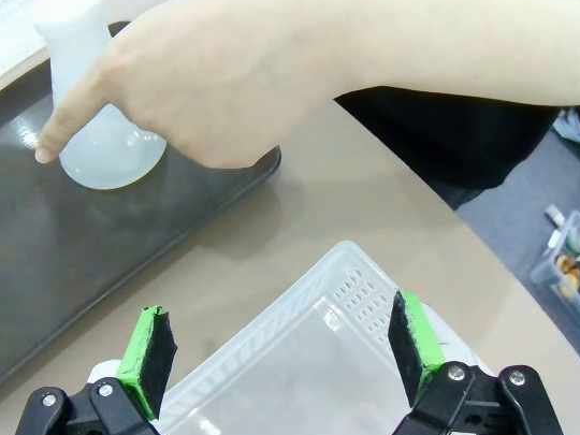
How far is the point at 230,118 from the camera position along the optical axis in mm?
169

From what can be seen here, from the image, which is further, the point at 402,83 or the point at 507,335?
the point at 507,335

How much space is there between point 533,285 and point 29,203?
1490 mm

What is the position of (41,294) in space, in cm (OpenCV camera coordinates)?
(-20.6, 6.4, 27.4)

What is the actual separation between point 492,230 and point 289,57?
1381mm

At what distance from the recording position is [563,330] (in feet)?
3.79

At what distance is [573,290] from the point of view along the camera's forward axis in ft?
3.63

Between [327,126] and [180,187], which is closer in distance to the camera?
[180,187]

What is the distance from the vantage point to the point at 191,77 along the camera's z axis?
0.15 metres

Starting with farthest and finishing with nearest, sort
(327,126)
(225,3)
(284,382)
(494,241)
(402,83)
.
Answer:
(494,241)
(327,126)
(284,382)
(402,83)
(225,3)

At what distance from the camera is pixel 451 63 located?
16.4 cm

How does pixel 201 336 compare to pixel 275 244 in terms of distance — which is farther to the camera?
pixel 275 244

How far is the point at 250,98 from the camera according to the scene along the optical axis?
164 mm

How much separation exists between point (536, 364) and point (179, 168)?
0.38m

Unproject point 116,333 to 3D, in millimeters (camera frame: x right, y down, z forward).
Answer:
(-135, 91, 275)

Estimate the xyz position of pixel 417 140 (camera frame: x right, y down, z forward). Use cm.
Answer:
(15.9, -9.6, 46.1)

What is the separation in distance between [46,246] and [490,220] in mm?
1412

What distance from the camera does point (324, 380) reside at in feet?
0.92

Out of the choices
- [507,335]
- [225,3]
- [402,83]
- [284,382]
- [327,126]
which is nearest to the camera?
[225,3]

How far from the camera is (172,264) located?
1.004 ft

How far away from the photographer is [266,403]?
0.874 feet

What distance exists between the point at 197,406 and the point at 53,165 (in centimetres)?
25.8

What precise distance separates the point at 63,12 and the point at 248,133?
14.1cm
